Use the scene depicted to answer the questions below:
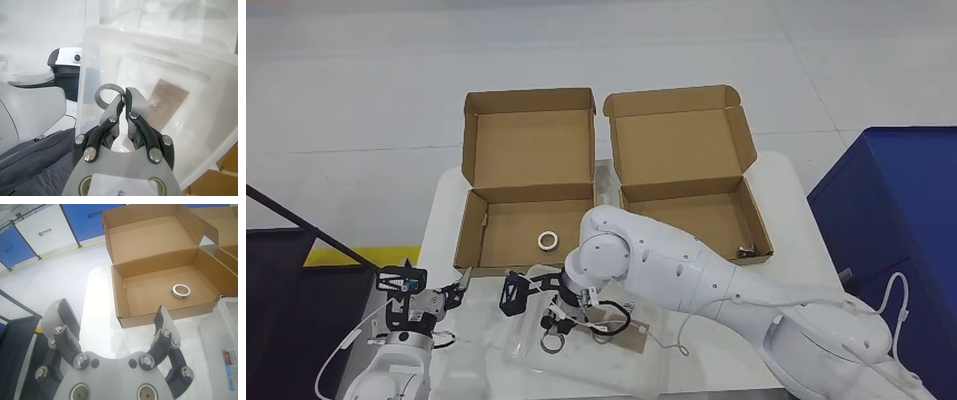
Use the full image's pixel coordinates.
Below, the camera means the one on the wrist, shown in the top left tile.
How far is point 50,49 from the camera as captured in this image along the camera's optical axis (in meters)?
1.305

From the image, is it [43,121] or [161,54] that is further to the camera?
[43,121]

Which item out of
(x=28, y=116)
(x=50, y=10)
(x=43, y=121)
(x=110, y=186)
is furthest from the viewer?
(x=50, y=10)

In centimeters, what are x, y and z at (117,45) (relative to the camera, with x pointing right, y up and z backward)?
(-0.7, 11.0, -19.8)

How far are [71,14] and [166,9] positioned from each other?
1.410m

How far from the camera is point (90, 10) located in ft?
3.054

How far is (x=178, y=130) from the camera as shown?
190 mm

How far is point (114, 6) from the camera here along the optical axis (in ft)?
0.581

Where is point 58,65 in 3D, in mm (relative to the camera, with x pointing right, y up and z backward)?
(-560, 254, -772)

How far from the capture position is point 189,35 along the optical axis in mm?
144

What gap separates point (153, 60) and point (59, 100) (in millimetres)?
383

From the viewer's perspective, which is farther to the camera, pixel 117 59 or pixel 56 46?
pixel 56 46

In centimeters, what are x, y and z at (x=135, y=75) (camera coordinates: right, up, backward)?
(3.4, 4.1, -20.1)

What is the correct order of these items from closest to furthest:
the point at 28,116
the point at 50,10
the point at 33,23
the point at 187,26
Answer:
the point at 187,26, the point at 28,116, the point at 50,10, the point at 33,23

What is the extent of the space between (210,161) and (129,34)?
32.5cm

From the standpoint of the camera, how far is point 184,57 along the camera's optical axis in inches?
6.07

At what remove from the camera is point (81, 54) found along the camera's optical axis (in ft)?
2.073

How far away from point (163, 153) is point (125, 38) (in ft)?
0.676

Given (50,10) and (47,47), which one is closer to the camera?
(50,10)

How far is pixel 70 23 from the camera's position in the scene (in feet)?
3.495

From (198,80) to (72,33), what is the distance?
1.433 meters

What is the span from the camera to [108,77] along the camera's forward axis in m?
0.231

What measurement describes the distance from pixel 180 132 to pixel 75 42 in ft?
4.581
